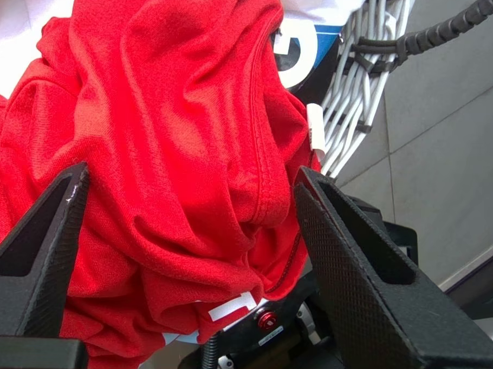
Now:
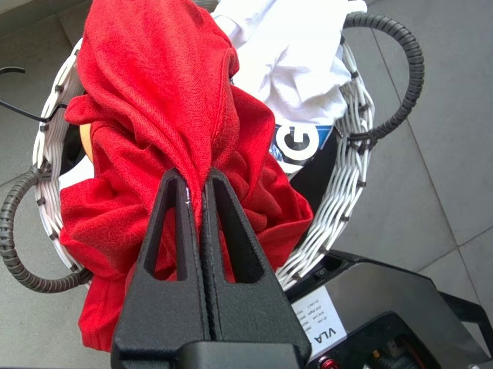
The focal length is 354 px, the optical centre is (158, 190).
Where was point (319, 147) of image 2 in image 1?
[314, 65]
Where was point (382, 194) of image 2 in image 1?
hidden
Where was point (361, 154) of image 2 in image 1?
[374, 78]
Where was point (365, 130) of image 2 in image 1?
[391, 36]
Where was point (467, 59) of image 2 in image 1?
out of view
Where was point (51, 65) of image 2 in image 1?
out of view
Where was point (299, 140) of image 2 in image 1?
[283, 50]
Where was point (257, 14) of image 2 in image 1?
out of view
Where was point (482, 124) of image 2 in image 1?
[449, 13]
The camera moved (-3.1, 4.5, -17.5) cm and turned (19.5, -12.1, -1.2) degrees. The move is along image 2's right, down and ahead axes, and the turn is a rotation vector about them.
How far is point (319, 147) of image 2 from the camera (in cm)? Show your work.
Same point in image 1: (314, 65)
Lens distortion: small
Corrected for the turn = (314, 65) rotated by (-19.5, 12.1, 1.2) degrees = (403, 188)
Shift in x = 403 - 319 = 84 px
Pixels from centre = 403 - 158 = 245 px
Depth = (focal length * move right - pixels from centre * move ahead) / shift = (354 * (-3.1) - 245 * (-17.5)) / 84 = (-1097.4 - (-4287.5)) / 84 = 3190.1 / 84 = 38.0 cm
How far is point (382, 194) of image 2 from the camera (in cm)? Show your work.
Same point in image 1: hidden, so can't triangulate
Estimated depth: about 77.7 cm
